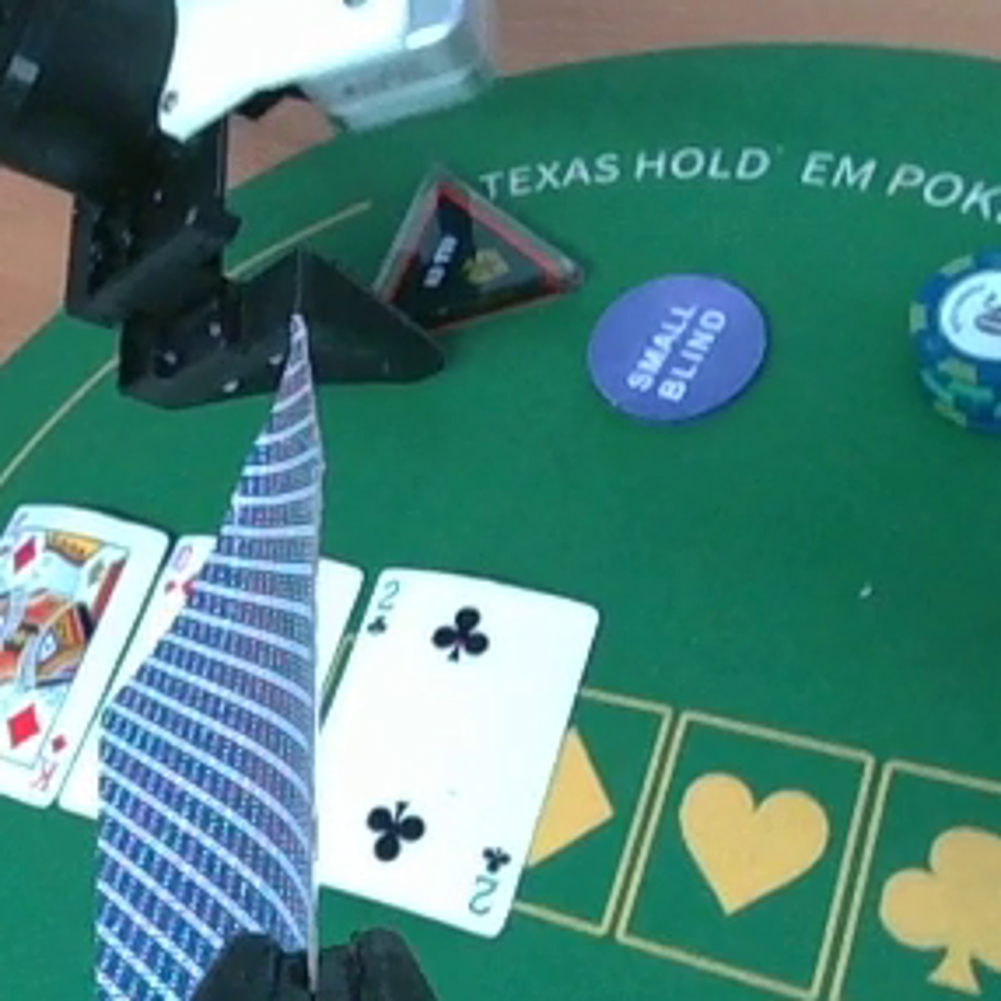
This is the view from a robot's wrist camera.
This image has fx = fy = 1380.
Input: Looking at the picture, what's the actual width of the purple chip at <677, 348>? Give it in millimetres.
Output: 45 millimetres
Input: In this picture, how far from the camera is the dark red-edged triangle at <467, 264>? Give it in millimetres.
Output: 404 millimetres
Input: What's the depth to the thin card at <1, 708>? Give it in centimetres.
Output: 38.7 centimetres
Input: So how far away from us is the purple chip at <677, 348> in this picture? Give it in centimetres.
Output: 36.8 centimetres
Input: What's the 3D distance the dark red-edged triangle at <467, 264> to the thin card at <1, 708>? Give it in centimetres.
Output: 18.6 centimetres
